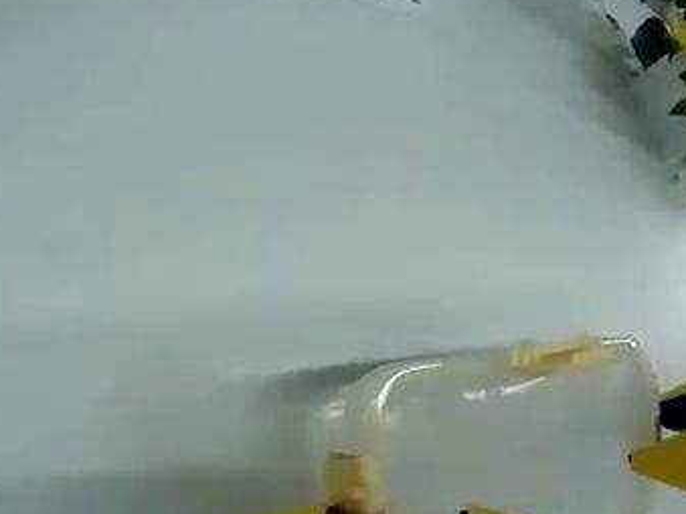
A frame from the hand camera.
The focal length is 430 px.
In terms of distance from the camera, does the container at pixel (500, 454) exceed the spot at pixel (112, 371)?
yes
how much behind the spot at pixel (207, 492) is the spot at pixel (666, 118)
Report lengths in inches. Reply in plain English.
Depth-wise, the spot at pixel (666, 118) exceeds the spot at pixel (207, 492) by 10 inches.
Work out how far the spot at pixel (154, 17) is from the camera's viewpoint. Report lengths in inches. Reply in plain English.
From the viewpoint of this photo, the spot at pixel (154, 17) is 8 inches away.
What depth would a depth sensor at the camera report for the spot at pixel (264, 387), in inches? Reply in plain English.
The estimated depth of the spot at pixel (264, 387) from the camera is 7 inches.
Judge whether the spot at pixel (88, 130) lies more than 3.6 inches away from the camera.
yes
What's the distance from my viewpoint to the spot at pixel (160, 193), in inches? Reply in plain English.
In camera coordinates, the spot at pixel (160, 193) has a depth of 7 inches.
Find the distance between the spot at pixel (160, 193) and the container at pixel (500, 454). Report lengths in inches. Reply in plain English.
Between the spot at pixel (160, 193) and the container at pixel (500, 454), the distance is 8 inches.
